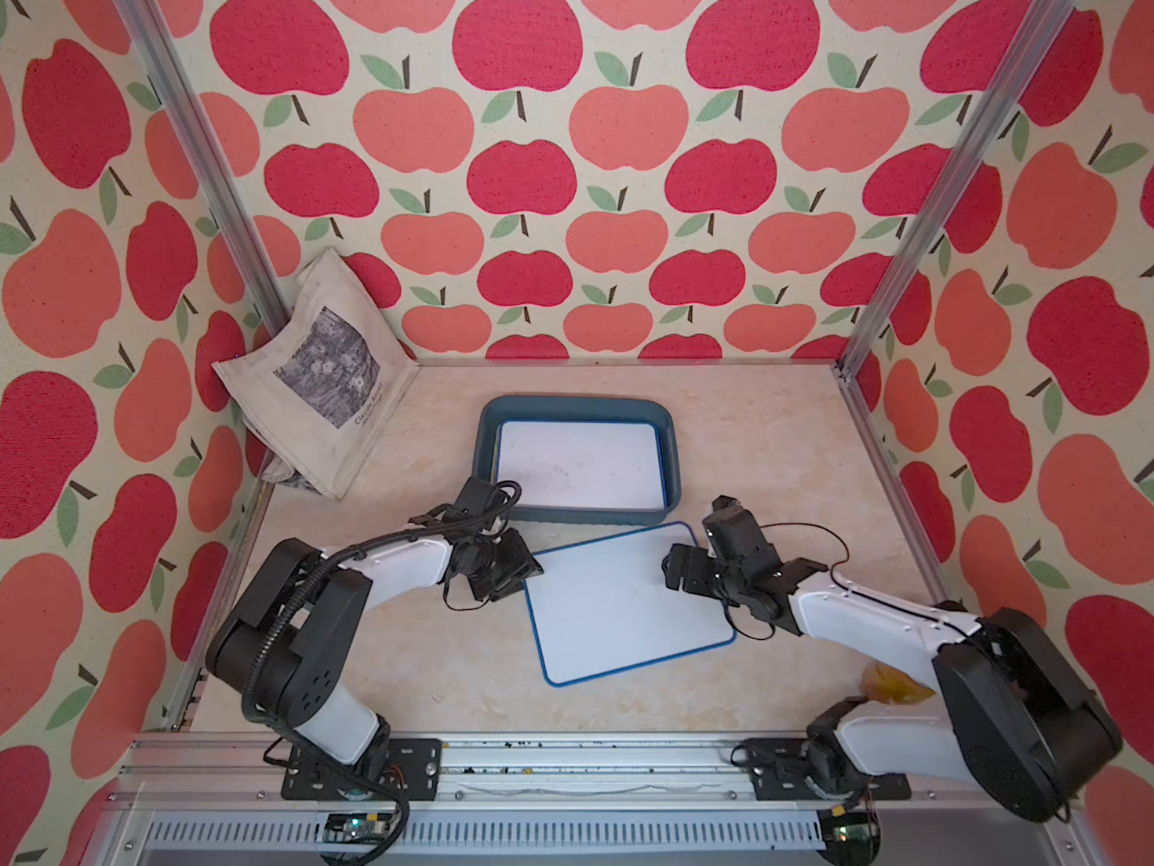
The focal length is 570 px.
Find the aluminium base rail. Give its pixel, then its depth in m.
(144, 808), 0.730 m
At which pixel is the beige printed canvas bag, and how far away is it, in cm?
(315, 400), 104.1 cm
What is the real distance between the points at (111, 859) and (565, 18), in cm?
123.9
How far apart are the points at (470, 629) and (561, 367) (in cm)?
59.0
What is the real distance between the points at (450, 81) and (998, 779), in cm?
100.8
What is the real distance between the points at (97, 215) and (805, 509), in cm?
112.6
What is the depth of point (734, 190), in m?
0.999
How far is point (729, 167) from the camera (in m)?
0.964
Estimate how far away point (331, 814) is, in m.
0.733
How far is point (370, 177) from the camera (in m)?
0.966
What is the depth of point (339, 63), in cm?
83.5
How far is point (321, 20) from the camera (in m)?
0.796
